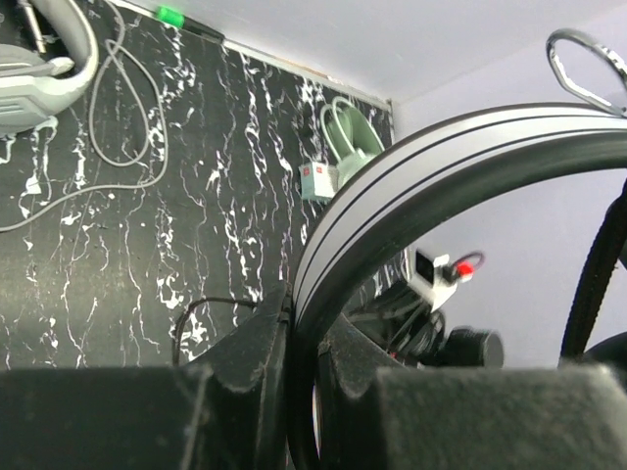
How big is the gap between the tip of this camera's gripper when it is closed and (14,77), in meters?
0.36

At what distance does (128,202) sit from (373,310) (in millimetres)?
328

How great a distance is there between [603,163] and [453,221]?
841mm

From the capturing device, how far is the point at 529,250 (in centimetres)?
78.3

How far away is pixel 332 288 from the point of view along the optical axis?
0.09 m

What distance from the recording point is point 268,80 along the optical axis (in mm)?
708

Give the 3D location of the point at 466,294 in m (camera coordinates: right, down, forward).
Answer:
(0.312, 0.121, 0.862)

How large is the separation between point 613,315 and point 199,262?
0.67 m

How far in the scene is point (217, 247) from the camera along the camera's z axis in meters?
0.59

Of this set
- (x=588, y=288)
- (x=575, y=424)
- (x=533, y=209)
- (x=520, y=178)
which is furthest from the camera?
(x=533, y=209)

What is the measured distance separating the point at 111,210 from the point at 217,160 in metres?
0.17

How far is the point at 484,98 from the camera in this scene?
85.4 cm

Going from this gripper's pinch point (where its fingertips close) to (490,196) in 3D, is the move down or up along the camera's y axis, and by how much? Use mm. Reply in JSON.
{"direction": "up", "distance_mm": 27}

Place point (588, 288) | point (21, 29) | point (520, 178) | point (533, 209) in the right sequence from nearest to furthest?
point (520, 178) → point (588, 288) → point (21, 29) → point (533, 209)

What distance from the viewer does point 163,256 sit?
0.53 m

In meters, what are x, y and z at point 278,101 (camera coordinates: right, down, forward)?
(-0.059, -0.226, 0.717)

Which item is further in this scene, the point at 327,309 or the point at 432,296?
the point at 432,296

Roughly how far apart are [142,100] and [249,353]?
543 mm

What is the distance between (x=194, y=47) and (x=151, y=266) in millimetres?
328

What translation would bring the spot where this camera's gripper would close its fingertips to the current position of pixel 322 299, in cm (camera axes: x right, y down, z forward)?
(0.6, -0.5, -5.7)

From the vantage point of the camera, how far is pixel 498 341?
54.5 cm

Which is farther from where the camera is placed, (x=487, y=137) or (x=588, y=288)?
(x=588, y=288)

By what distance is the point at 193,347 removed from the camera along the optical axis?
1.765 ft

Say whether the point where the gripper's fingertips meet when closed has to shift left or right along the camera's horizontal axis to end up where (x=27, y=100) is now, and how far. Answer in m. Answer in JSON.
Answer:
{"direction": "left", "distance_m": 0.256}

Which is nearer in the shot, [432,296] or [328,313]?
[328,313]

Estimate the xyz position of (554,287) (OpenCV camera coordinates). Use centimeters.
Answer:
(42.9, 9.4, 75.3)

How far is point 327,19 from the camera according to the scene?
671mm
